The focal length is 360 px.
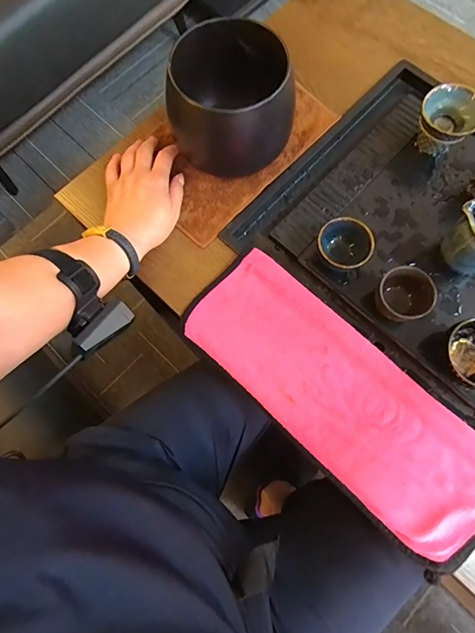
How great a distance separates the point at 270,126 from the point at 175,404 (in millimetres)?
348

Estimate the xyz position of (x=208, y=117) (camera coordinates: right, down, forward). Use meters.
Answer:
(-0.030, -0.209, 0.376)

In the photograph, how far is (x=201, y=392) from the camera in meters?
0.460

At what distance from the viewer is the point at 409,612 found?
806 millimetres

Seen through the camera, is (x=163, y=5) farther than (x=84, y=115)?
No

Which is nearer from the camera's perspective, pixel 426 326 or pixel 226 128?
pixel 226 128

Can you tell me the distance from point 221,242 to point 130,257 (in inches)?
4.53

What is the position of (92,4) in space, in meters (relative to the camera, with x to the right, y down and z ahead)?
(-0.368, -0.793, 0.909)

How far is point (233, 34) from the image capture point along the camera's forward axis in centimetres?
41.8

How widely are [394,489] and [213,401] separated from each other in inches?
8.79

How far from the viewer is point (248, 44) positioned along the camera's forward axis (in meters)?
0.436

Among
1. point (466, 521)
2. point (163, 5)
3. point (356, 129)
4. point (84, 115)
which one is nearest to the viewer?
point (466, 521)

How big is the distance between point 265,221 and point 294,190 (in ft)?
0.201

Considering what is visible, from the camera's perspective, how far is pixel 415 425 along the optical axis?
0.387 meters

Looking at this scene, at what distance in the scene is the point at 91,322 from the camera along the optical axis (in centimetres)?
35.3

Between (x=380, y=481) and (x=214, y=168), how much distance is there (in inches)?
16.24

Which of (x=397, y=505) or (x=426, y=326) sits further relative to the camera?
(x=426, y=326)

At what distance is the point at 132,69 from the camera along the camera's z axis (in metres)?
1.204

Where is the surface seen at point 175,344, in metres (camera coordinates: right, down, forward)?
(-0.168, 0.076, 0.972)

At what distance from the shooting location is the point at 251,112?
0.365 metres

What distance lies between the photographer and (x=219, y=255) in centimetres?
44.8

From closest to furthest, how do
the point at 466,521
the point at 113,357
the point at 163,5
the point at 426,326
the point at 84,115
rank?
the point at 466,521 < the point at 426,326 < the point at 113,357 < the point at 163,5 < the point at 84,115

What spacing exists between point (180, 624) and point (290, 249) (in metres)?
0.381
